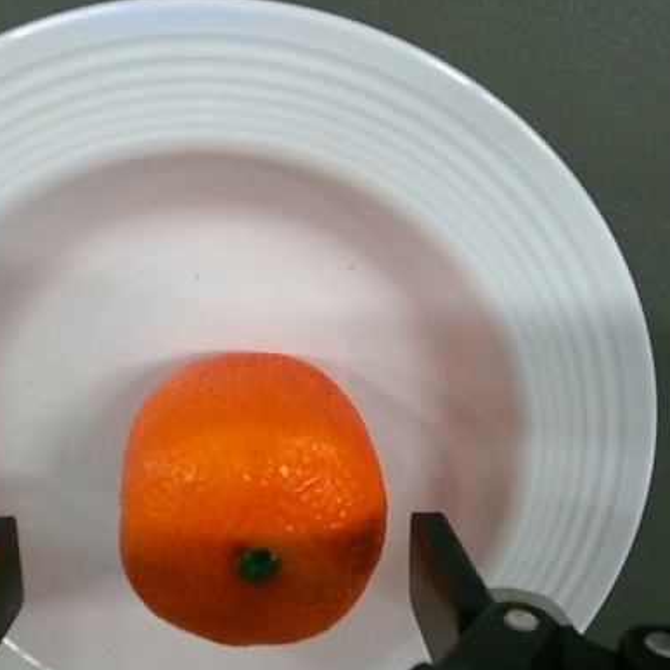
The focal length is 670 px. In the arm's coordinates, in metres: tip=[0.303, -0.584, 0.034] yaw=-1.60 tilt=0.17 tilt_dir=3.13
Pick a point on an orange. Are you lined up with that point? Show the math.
Orange: pixel (253, 520)
Spot straight below the gripper: (217, 558)
Error right in the image ≈ 0.009 m
Error up in the image ≈ 0.026 m
Image right, in the arm's axes = (cos(yaw), sin(yaw)) = (cos(-1.60), sin(-1.60)) = (-0.029, -1.000)
Image up, in the arm's axes = (-sin(yaw), cos(yaw)) = (1.000, -0.029)
Move = error right · image right + error up · image up = 0.009 · (-0.029, -1.000) + 0.026 · (1.000, -0.029) = (0.026, -0.010) m
Goal = tip + move = (0.303, -0.584) + (0.026, -0.010) = (0.329, -0.594) m
Length of the move = √(0.026² + (-0.010)²) = 0.028 m
Lined up (within 0.02 m)? 0.028 ≥ 0.02, so no
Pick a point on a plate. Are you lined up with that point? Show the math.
Plate: pixel (203, 75)
Spot straight below the gripper: (217, 558)
Error right in the image ≈ 0.001 m
Error up in the image ≈ 0.113 m
Image right, in the arm's axes = (cos(yaw), sin(yaw)) = (cos(-1.60), sin(-1.60)) = (-0.029, -1.000)
Image up, in the arm's axes = (-sin(yaw), cos(yaw)) = (1.000, -0.029)
Move = error right · image right + error up · image up = 0.001 · (-0.029, -1.000) + 0.113 · (1.000, -0.029) = (0.113, -0.004) m
Goal = tip + move = (0.303, -0.584) + (0.113, -0.004) = (0.416, -0.588) m
Length of the move = √(0.113² + (-0.004)²) = 0.113 m
Lined up (within 0.02 m)? 0.113 ≥ 0.02, so no
